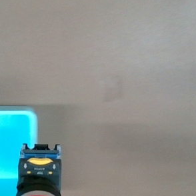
What's the z-distance of the spot at pixel (30,78) from the camera?
~29.3 cm.

How far back from the lens is the spot at pixel (92,43)?
~30.0 cm.

Can you tell how far the spot at pixel (137,2) is from the camera?
~30.3 cm.

How far back from the lens is the spot at pixel (101,31)?
~30.0 cm.

Estimate depth: the spot at pixel (117,170).
~32.7 cm.

What's the straight distance from the spot at pixel (146,138) over to the spot at pixel (117,170)?
~5.3 cm.

